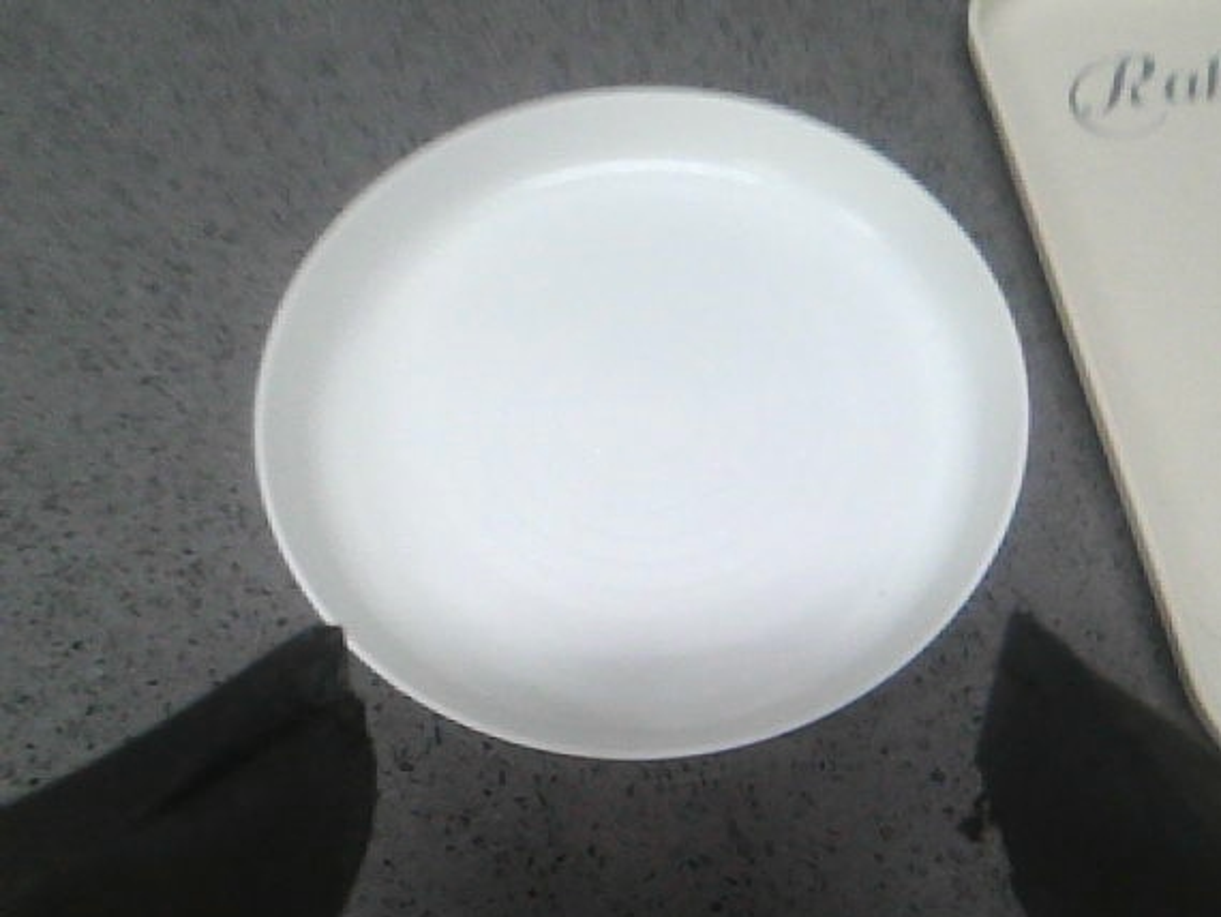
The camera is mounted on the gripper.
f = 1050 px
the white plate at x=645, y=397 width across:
18 centimetres
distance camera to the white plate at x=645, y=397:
27 centimetres
